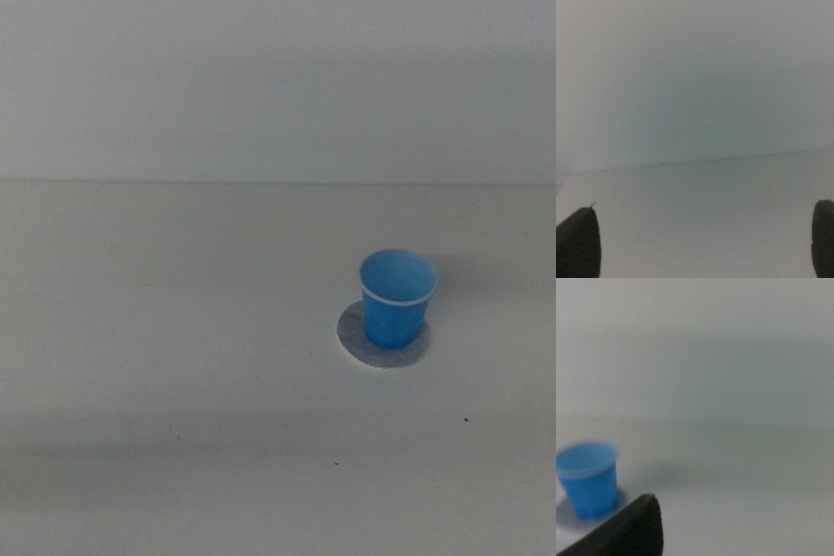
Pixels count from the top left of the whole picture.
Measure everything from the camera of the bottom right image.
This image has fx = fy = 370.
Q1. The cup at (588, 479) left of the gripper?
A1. Yep

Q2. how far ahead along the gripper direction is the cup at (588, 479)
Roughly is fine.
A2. Still 25 cm.

